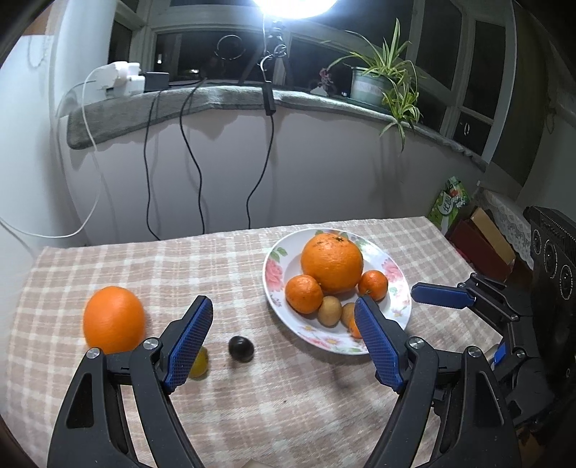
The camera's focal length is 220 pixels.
The spot at (190,174) sits 420mm from the camera.
In camera coordinates, the spot at (266,77) has a depth of 342mm.
Looking through the camera, the spot at (191,151) is about 389mm away.
The distance of the spot at (172,276) from the spot at (266,77) is about 385mm.
Measured from the camera, the farther of the spot at (426,139) and the spot at (121,257) is the spot at (426,139).
